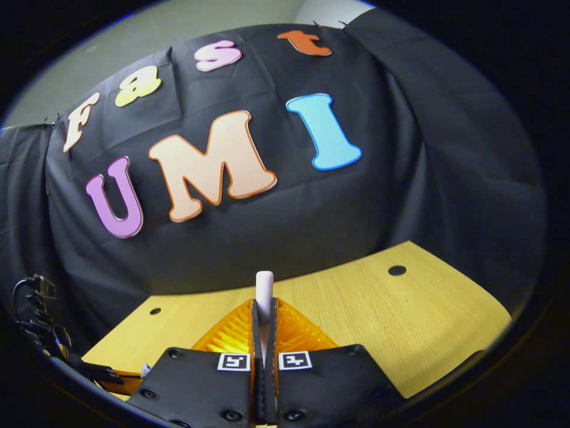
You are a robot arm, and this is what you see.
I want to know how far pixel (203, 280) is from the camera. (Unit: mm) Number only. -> 573
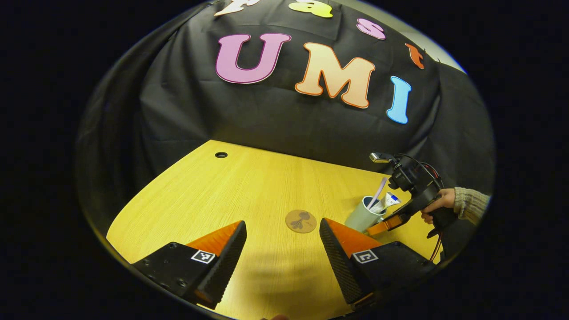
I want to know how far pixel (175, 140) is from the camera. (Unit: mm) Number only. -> 554
